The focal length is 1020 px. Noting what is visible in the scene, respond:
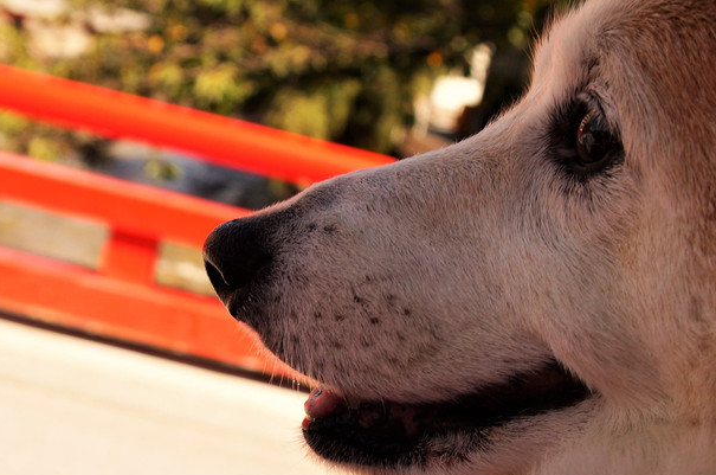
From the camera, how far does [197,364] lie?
4882 millimetres

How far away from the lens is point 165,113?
4.67m

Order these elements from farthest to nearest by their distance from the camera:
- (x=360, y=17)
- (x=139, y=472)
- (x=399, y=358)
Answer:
(x=360, y=17) > (x=139, y=472) > (x=399, y=358)

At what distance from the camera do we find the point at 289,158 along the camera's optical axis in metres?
4.61

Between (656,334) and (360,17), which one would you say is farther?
(360,17)

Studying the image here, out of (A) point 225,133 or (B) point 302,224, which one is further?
(A) point 225,133

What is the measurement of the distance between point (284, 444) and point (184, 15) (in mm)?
5822

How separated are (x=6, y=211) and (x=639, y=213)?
23.2 feet

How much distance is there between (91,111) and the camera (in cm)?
467

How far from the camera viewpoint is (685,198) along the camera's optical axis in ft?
4.50

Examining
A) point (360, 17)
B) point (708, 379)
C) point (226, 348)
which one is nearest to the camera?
point (708, 379)

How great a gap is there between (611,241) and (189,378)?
3.43 m

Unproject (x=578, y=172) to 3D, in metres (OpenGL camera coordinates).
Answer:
(0.33, 0.10, -1.57)

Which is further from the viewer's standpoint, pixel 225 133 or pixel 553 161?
pixel 225 133

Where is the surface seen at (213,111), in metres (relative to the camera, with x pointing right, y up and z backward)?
(-1.32, 1.14, -9.29)

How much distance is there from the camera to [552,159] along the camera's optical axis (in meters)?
1.65

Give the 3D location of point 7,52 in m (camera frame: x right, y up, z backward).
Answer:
(-3.14, 1.65, -9.09)

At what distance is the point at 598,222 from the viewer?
4.90 ft

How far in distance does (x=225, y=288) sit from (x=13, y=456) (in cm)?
260

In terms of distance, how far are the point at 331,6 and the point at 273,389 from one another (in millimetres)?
5526

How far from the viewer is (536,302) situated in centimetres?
151

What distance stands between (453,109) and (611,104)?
40.1 feet

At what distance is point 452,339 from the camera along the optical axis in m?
1.54
